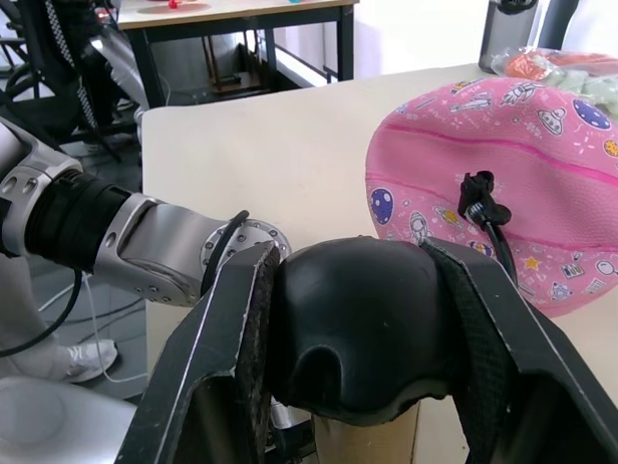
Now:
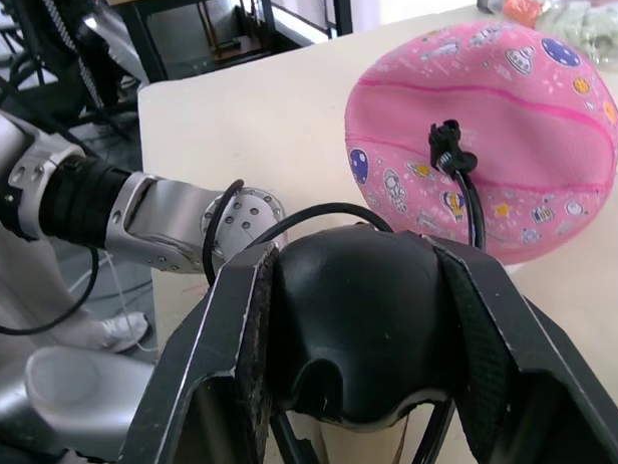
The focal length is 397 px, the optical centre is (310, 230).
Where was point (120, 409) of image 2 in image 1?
[87, 453]
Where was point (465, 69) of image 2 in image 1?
[495, 124]
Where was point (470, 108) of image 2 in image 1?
[498, 162]
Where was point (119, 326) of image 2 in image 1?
[87, 354]
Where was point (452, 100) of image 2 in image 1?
[481, 153]
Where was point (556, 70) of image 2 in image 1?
[587, 132]
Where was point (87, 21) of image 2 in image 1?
[94, 42]
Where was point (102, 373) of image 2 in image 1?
[72, 409]
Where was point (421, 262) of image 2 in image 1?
on the gripper
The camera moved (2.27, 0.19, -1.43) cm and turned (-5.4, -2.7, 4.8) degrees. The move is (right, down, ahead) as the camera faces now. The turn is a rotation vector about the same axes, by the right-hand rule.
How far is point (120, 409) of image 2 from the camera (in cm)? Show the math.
In image 1: (87, 453)
Lens distortion: small
With the camera's turn undone = (87, 453) rotated by (5.4, 2.7, -4.8) degrees = (137, 417)
Disparity in x = 137 - 120 = 17 px
Pixels from centre = 137 - 310 = -173 px
Depth = (focal length * move right - pixels from centre * move ahead) / disparity = (397 * 2.27 - (-173) * (-1.43)) / 17 = (901.19 - 247.39) / 17 = 653.8 / 17 = 38.5 cm
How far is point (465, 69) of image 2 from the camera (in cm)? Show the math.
In image 1: (495, 124)
Lens distortion: small
With the camera's turn undone = (495, 124) rotated by (5.4, 2.7, -4.8) degrees = (513, 63)
Disparity in x = 513 - 465 = 48 px
Pixels from centre = 513 - 310 = 203 px
Depth = (focal length * move right - pixels from centre * move ahead) / disparity = (397 * 2.27 - 203 * (-1.43)) / 48 = (901.19 - (-290.29)) / 48 = 1191.48 / 48 = 24.8 cm
